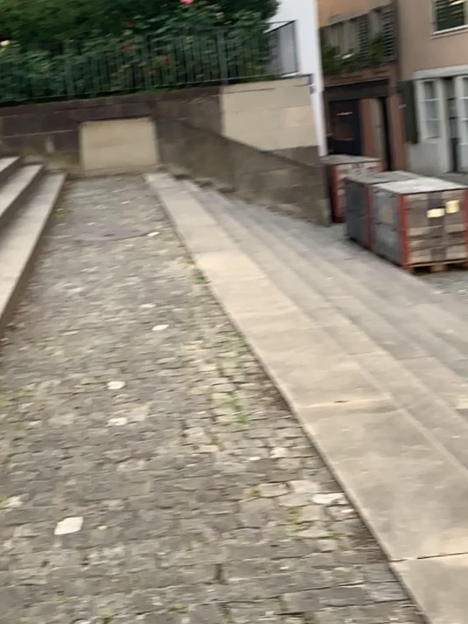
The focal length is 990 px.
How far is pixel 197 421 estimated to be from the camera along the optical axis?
3.40 meters

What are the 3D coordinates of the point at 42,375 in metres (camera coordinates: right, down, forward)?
(-0.78, 0.26, 4.03)

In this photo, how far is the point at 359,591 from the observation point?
227cm

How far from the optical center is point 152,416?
348 centimetres

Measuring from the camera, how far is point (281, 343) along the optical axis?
4.29 meters

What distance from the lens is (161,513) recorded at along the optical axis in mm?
2706

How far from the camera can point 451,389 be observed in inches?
156

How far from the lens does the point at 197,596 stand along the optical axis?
2.28m

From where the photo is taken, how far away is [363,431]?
10.6 ft

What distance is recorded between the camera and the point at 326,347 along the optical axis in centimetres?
420
